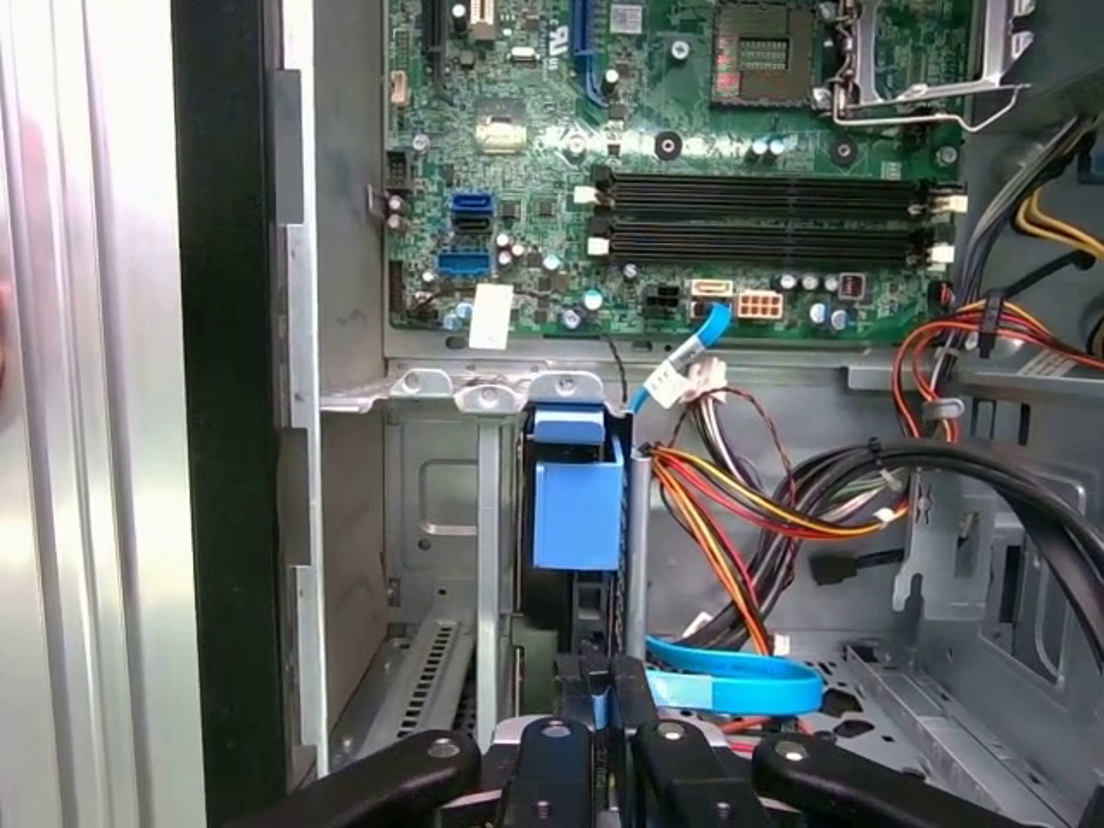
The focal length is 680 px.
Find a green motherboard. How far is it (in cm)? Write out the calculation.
Pixel: (633, 163)
Endpoints: (387, 171), (956, 171)
Span in the image = 956 - 387 = 569 px
Real span ≈ 24.2 cm
Depth = focal length · real span / span in the image = 680 · 24.2 / 569 = 28.9 cm
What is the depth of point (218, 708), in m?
0.153
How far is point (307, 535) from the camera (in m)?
0.156
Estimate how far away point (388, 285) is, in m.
0.291
